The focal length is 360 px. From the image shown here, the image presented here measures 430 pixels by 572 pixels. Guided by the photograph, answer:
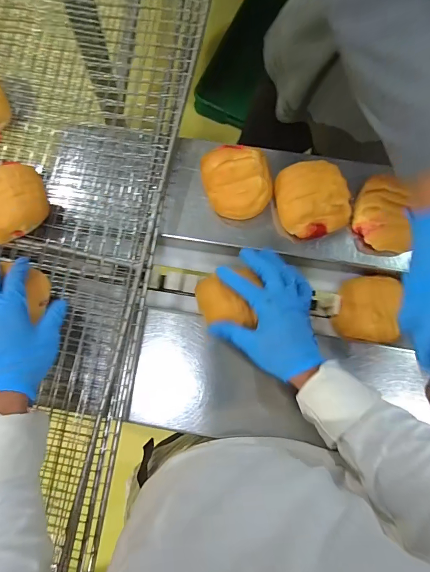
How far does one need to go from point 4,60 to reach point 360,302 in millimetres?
619

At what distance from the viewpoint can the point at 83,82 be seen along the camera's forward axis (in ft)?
1.703

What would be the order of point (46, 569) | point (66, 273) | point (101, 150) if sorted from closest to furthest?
point (46, 569) < point (66, 273) < point (101, 150)

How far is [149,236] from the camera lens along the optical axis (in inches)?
17.96

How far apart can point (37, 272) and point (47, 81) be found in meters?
0.298

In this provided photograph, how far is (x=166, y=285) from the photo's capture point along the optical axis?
0.536 metres

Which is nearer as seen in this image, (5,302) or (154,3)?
(5,302)

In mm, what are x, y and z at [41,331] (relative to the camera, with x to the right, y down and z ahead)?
(-189, 50, 367)

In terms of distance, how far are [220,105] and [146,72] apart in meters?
1.079

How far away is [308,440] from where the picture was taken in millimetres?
462

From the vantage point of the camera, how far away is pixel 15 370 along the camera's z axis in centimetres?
32.8

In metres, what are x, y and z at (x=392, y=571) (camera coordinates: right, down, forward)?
(0.108, 0.177, 0.226)

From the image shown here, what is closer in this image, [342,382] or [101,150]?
[342,382]

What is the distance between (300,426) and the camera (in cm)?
46.4

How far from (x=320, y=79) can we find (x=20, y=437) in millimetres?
594

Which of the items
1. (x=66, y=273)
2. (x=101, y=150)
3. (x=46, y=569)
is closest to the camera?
(x=46, y=569)

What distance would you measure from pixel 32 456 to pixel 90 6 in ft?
2.031

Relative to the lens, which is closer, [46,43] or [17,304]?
[17,304]

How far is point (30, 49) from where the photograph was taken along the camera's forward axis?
1.720ft

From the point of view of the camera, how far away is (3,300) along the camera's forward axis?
0.351 m

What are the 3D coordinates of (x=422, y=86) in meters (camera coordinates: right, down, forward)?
(0.170, -0.165, 0.329)

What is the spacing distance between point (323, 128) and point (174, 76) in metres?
0.262

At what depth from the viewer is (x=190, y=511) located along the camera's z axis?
30.0 centimetres
